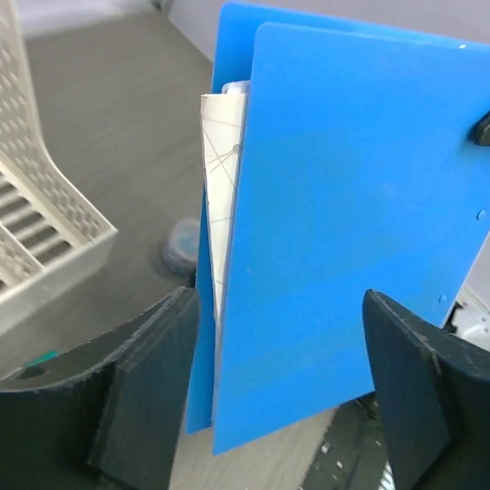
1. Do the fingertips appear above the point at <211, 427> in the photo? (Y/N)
Y.
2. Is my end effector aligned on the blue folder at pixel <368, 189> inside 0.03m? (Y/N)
N
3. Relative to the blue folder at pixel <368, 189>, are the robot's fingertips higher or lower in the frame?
In the frame, the robot's fingertips appear lower than the blue folder at pixel <368, 189>.
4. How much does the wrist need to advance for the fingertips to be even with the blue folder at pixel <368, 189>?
94mm in the pointing direction.
